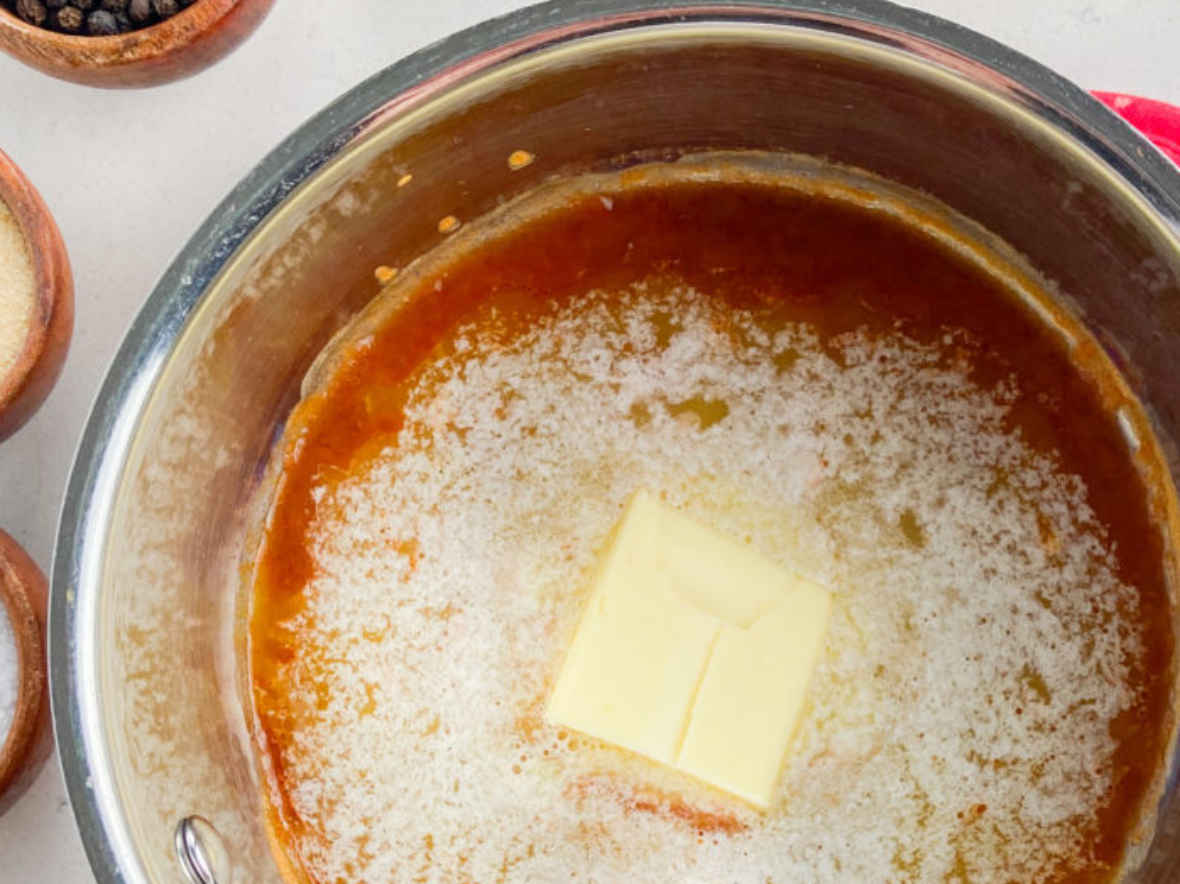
camera range to the block of butter @ x=692, y=653:
39 cm.
distance from point x=675, y=690 to point x=460, y=489:
5 cm.
the block of butter @ x=692, y=653 to point x=1148, y=690 straight line:
8 cm.
point x=675, y=690 distance from lens:
39 cm.
viewer distance to point x=460, y=489:
40 cm.
range to point x=802, y=237:
40 cm.
point x=1148, y=690 depth (from camera):
39 cm.
